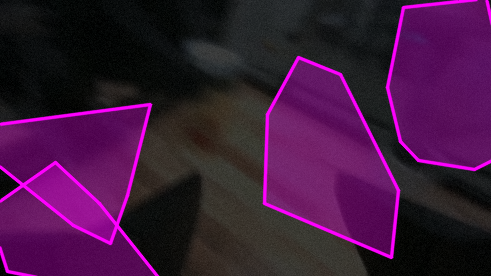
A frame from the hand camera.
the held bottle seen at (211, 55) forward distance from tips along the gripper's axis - 4.9 cm
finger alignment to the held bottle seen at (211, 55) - left: 3.0 cm, then up: 5.1 cm
